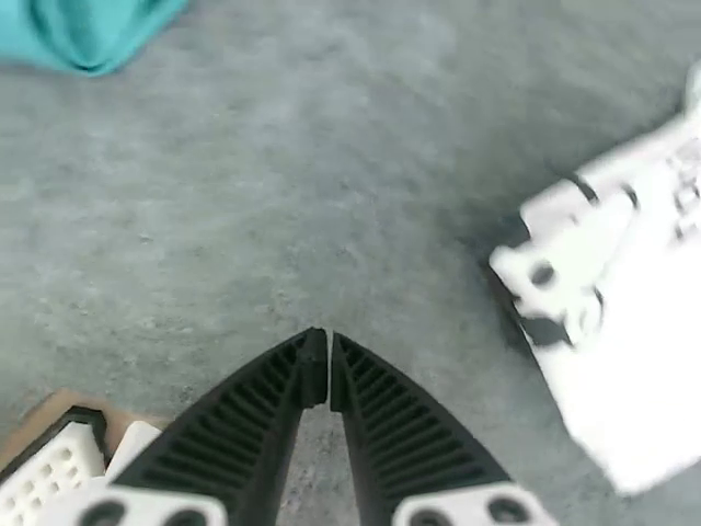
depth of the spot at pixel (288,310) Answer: around 9.2 in
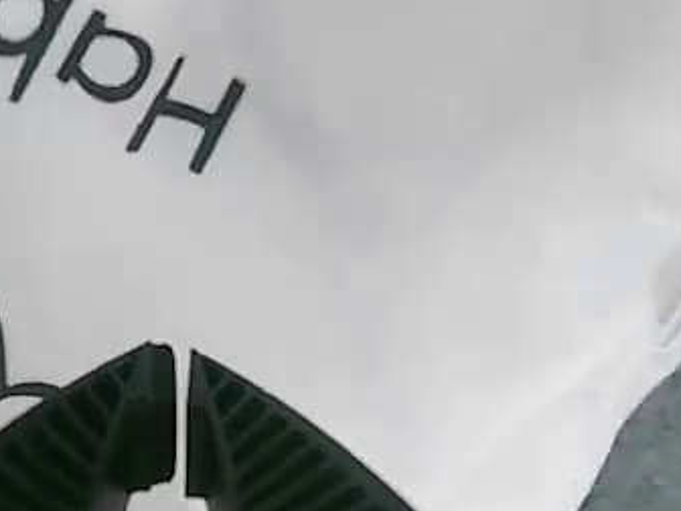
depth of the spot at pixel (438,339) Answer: around 6.9 in
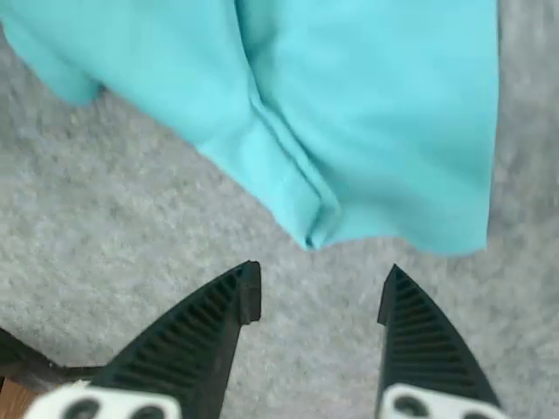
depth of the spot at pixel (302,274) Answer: around 7.2 in
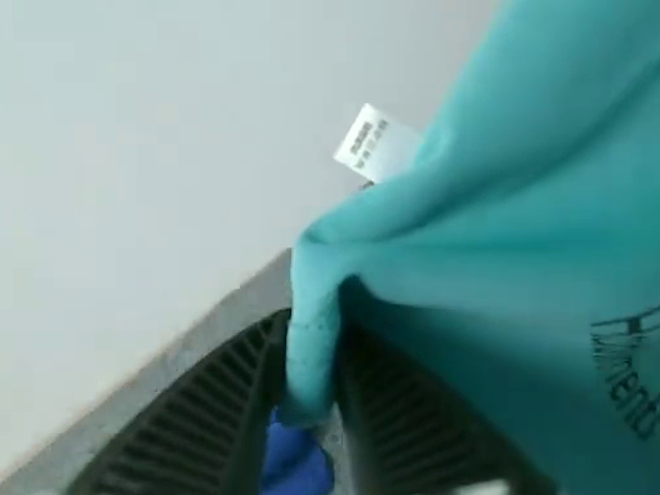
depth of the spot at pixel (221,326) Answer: around 24.2 in
